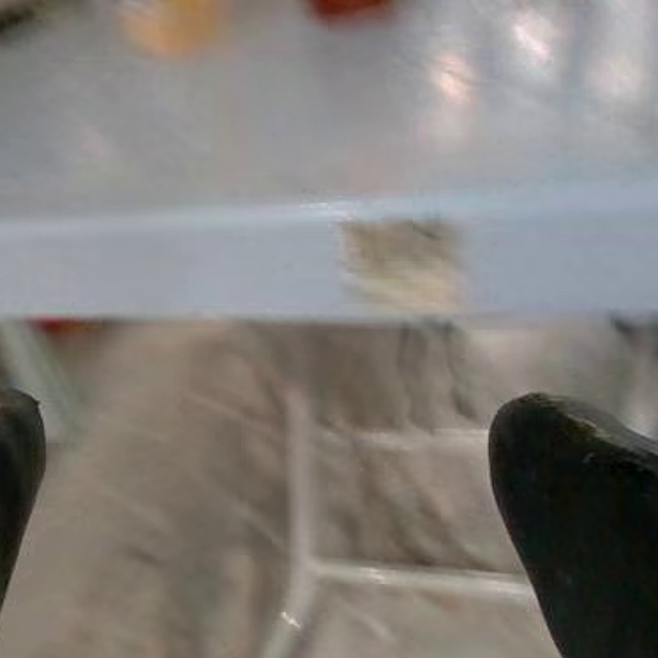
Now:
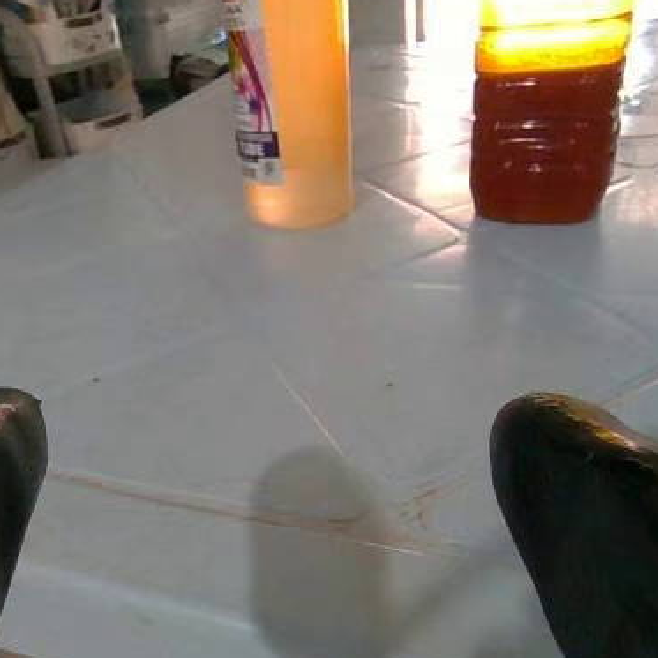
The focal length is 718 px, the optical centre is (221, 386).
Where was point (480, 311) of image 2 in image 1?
[282, 52]
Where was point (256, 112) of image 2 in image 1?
out of view
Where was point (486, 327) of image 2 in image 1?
[283, 59]
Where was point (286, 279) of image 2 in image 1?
[145, 68]
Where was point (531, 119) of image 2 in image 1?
out of view
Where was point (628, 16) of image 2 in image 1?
out of view
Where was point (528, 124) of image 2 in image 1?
out of view
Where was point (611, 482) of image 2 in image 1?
on the gripper
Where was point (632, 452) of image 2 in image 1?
on the gripper
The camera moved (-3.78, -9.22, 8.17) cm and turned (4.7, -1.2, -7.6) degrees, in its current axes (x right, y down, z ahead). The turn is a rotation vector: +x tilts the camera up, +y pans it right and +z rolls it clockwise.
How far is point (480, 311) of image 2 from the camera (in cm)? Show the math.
Same point in image 1: (282, 52)
Lens distortion: small
With the camera's turn undone = (282, 52) rotated by (-4.7, 1.2, 7.6) degrees = (333, 132)
Parallax in y = 132 - 311 = -179 px
Pixels from centre = 132 - 386 = -254 px
Depth = (focal length * move down - pixels from centre * move ahead) / parallax = (718 * (-9.22) - (-254) * 8.17) / (-179) = (-6619.96 - (-2075.18)) / (-179) = -4544.78 / (-179) = 25.4 cm
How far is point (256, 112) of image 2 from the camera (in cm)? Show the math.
Same point in image 1: out of view, so can't triangulate
Estimated depth ≈ 31.8 cm
